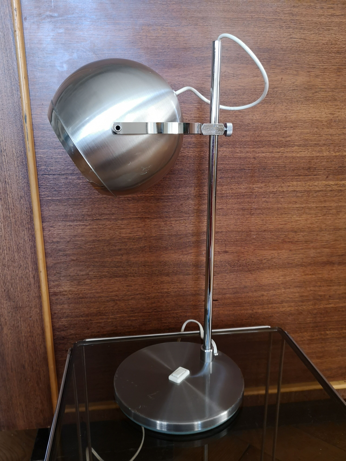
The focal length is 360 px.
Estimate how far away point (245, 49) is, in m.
0.480
